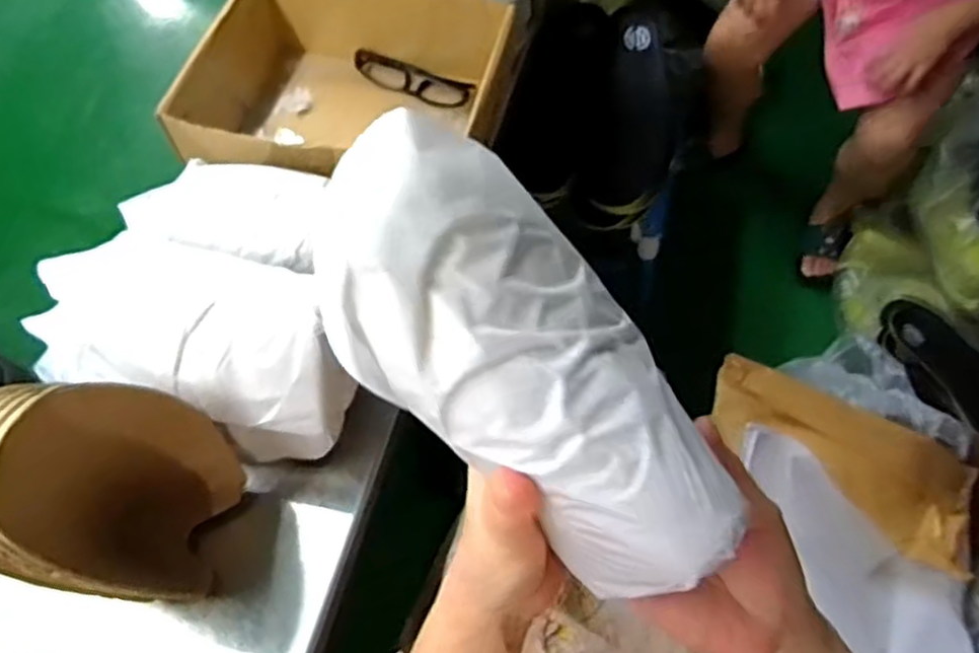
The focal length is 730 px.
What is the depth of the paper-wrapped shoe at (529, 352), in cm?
29.3
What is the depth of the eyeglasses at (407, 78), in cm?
75.9
